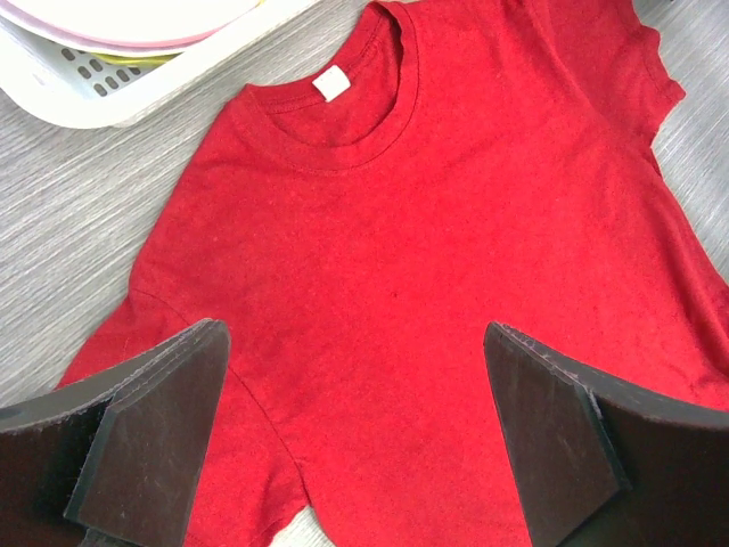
> Fingertips to the white label at column 333, row 82: how far (inches)?
~11.2 inches
> Distance from the jaw tips to the white basket at column 125, row 94 along the approach axis (inches)?
~5.5 inches
> How far ahead of your fingertips is the shirt at column 480, row 185, counting only the way the gripper faces (inches)?
~9.6 inches
